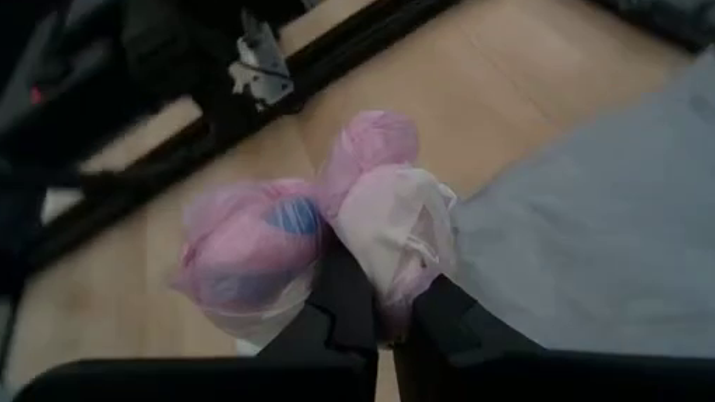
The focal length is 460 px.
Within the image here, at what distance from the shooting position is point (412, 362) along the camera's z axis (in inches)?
2.94

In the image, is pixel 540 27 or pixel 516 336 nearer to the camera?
pixel 516 336

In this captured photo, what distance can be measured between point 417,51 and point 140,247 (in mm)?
394

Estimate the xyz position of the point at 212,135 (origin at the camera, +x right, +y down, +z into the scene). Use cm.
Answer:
(-17.8, -8.1, 54.6)

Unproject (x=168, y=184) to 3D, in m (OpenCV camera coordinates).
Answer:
(-0.244, -0.022, 0.574)

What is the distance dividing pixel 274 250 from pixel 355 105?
0.410 meters

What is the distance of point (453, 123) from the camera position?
418mm

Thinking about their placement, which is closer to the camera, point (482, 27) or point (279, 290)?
point (279, 290)

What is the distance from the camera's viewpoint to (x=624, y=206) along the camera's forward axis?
281 mm

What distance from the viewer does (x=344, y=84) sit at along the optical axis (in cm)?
53.2

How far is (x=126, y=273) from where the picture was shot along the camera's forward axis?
1.669ft

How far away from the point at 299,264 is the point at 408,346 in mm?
39

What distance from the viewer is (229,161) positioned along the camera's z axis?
543mm

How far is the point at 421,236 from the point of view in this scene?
89 millimetres

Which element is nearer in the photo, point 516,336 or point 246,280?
point 516,336

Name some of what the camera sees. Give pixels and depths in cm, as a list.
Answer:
- pink wad (362, 216): 9.4 cm

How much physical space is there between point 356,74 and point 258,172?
16.3cm

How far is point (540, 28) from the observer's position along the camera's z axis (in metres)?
0.441
